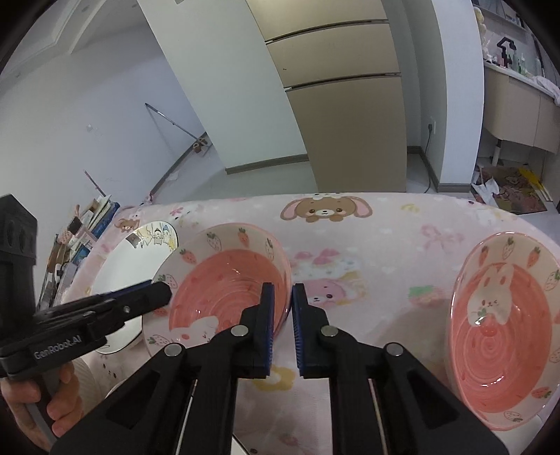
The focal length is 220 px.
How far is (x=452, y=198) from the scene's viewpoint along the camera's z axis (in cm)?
18.0

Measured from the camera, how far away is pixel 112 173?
1862 mm

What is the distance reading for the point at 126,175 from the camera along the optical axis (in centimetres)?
204.0

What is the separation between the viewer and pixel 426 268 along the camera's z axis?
150 mm

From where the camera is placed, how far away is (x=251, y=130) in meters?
1.580

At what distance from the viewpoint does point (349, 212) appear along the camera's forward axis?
21.7cm

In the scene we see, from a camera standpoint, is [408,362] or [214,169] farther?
[214,169]

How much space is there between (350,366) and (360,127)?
40.12 inches

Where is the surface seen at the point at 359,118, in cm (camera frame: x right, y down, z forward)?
(35.8, -51.8, 81.7)

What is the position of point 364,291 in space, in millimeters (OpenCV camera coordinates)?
(68, 47, 159)

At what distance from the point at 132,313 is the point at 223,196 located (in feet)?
5.595

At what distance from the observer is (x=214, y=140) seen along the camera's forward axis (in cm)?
172.5

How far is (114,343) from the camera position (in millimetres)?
190

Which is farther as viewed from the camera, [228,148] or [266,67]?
[228,148]

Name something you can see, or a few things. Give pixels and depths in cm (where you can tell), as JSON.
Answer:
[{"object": "large white cartoon plate", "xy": [139, 259], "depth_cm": 28.7}, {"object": "pink cartoon cloth", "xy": [350, 228], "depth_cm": 20.5}, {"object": "rabbit", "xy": [490, 299]}]

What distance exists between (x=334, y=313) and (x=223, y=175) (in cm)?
202.6

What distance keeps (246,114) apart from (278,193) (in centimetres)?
68.0

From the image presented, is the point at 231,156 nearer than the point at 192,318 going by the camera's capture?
No
